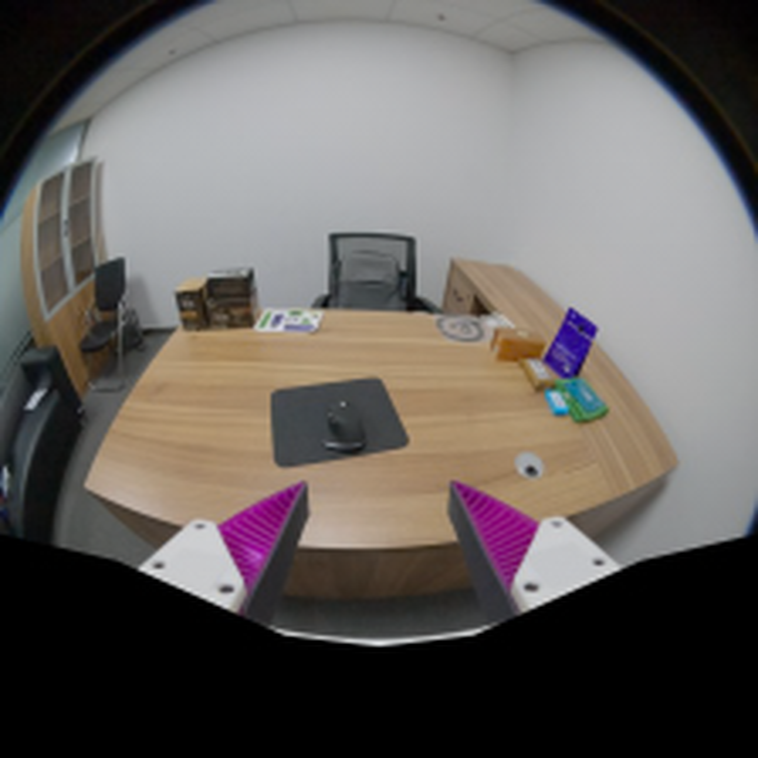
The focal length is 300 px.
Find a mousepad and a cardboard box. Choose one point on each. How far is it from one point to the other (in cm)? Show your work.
Mousepad: pixel (299, 414), depth ≈ 59.2 cm
Cardboard box: pixel (191, 296), depth ≈ 72.4 cm
Offset across the image ≈ 50.6 cm
Depth offset = 72.4 - 59.2 = 13.2 cm
Total distance = √(offset across the image² + depth offset²) = √(50.6² + 13.2²) = 52.3 cm
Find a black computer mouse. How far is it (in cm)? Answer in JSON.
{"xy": [343, 421], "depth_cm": 53.5}
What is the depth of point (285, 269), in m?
1.909
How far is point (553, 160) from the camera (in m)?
1.060
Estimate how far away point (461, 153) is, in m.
1.447
